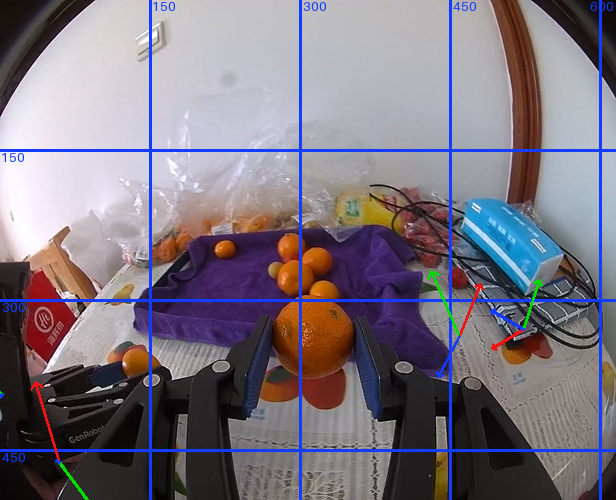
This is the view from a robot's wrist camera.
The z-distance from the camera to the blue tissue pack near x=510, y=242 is 22 cm.
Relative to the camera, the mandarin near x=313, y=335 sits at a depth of 10 cm.
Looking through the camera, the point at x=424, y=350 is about 18 cm away.
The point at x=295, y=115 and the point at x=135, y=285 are 45 cm apart.
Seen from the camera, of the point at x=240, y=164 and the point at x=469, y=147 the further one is the point at x=469, y=147.
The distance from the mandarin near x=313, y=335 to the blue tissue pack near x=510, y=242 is 28 cm.
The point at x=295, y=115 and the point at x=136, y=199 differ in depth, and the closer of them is the point at x=136, y=199.
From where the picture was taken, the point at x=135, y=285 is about 37 cm away.
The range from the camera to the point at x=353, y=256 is 35 cm.
